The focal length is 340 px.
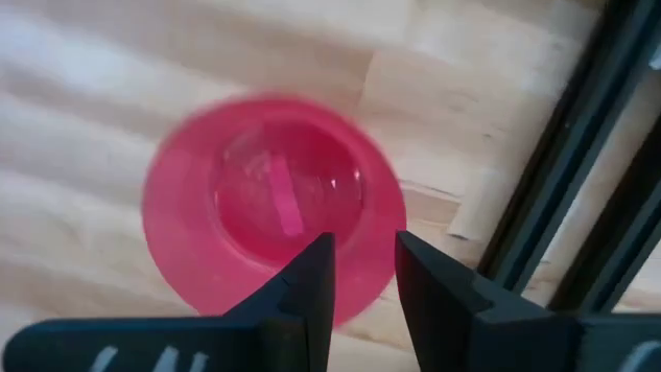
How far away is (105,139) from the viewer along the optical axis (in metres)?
0.19

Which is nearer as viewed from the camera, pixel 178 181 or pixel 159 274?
pixel 178 181

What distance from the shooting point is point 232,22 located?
0.553ft

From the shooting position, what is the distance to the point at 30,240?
0.673 feet

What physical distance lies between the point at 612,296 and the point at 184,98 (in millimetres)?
276

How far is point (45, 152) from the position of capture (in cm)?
18.8

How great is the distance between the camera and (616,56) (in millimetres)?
156

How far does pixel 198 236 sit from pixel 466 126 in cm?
16.5

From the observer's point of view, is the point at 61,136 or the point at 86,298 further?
the point at 86,298

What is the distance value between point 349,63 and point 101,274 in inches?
7.79

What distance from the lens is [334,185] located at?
0.19m

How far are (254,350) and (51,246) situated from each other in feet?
0.77

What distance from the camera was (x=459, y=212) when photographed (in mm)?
201

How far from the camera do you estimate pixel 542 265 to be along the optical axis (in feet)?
0.68

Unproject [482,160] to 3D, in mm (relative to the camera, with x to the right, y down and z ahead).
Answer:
(87, -15, 191)

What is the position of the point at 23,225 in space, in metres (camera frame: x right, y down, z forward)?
(-0.182, 0.023, 0.202)

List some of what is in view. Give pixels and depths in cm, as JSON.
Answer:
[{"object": "black frame rail", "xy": [579, 156], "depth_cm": 17.0}]

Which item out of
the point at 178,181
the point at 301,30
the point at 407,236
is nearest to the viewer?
the point at 407,236
